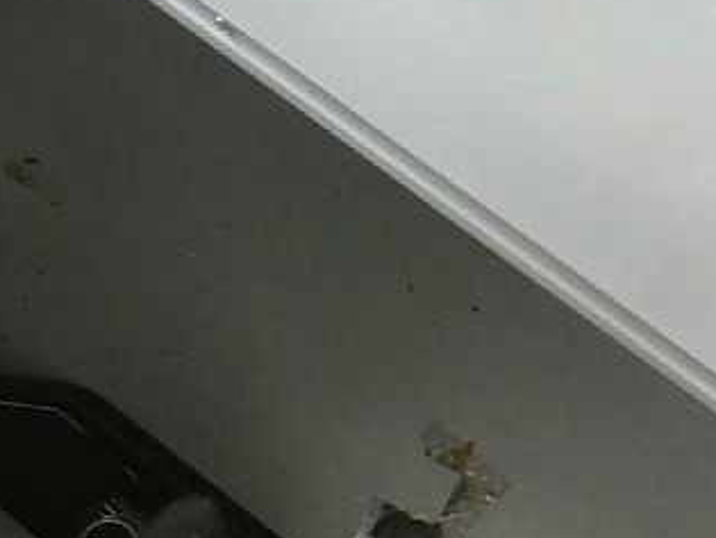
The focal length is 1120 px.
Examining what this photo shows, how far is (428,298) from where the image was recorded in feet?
3.719

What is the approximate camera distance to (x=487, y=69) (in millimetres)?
398

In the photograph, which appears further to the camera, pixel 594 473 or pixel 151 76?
pixel 151 76

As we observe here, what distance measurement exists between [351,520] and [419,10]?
774mm

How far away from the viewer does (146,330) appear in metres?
1.157

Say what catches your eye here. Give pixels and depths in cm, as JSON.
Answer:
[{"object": "grey speckled floor", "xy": [230, 316], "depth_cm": 115.0}]

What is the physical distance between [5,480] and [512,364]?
0.469m

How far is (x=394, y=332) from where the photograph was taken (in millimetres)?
1131

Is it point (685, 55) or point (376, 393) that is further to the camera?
point (376, 393)

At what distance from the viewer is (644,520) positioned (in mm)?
1071

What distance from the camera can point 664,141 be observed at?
369 millimetres

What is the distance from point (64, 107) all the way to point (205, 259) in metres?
0.222

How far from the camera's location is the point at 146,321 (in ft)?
3.802

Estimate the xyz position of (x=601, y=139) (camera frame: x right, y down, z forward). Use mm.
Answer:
(85, -46, 386)

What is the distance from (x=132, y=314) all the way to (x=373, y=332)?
0.241m

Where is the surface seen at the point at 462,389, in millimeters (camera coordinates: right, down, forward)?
(104, 120, 1112)

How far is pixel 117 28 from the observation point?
1.222 meters

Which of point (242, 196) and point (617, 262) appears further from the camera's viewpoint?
point (242, 196)
